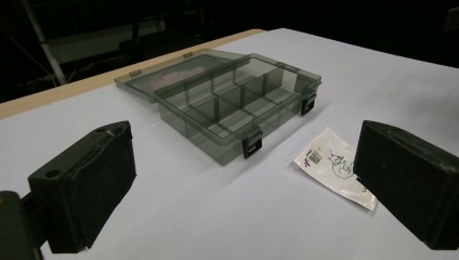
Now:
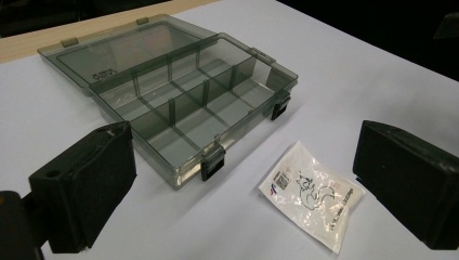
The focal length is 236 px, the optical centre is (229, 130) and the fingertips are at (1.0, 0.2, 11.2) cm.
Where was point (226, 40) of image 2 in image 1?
[257, 59]
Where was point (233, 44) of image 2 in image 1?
[263, 61]
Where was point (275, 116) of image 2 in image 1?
[304, 111]
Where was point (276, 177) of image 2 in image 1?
[309, 154]
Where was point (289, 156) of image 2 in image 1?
[319, 138]
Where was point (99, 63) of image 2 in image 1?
[158, 84]
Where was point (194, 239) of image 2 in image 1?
[240, 200]
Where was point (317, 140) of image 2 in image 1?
[346, 128]
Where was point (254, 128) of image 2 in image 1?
[286, 122]
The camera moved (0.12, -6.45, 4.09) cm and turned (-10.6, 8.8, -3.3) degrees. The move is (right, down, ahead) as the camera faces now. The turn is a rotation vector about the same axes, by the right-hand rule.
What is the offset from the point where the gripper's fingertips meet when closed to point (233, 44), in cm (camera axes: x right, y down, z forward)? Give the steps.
In image 1: (263, 61)
Lens distortion: small
Corrected for the turn = (263, 61) rotated by (10.6, -8.8, 3.3) degrees = (233, 13)
Disparity in y = 13 - 44 = -31 px
Pixels from centre = 13 - 130 = -117 px
Depth = (focal length * move down - pixels from centre * move ahead) / disparity = (236 * (-6.45) - (-117) * 4.09) / (-31) = (-1522.2 - (-478.53)) / (-31) = -1043.67 / (-31) = 33.7 cm
Right of the camera = (x - centre x) * depth / focal length = (233 - 229) * 33.7 / 236 = 0.6 cm
Down from the camera = (y - centre y) * depth / focal length = (44 - 130) * 33.7 / 236 = -12.3 cm
From the fingertips = (right, down, depth) - fingertips = (0.6, -12.3, 33.7) - (1.0, 0.2, 11.2) = (-0.4, -12.5, 22.5) cm
If I closed now, would that point be between the fingertips? no
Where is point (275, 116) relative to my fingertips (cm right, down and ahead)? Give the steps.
In image 1: (304, 111)
Lens distortion: small
Corrected for the turn = (304, 111) rotated by (10.6, -8.8, 3.3) degrees = (269, 71)
Disparity in y = 71 - 116 = -45 px
Pixels from centre = 71 - 130 = -59 px
Depth = (focal length * move down - pixels from centre * move ahead) / disparity = (236 * (-6.45) - (-59) * 4.09) / (-45) = (-1522.2 - (-241.31)) / (-45) = -1280.89 / (-45) = 28.5 cm
Right of the camera = (x - centre x) * depth / focal length = (275 - 229) * 28.5 / 236 = 5.6 cm
Down from the camera = (y - centre y) * depth / focal length = (116 - 130) * 28.5 / 236 = -1.7 cm
From the fingertips = (right, down, depth) - fingertips = (5.6, -1.7, 28.5) - (1.0, 0.2, 11.2) = (4.6, -1.9, 17.3) cm
If I closed now, would that point be between the fingertips? no
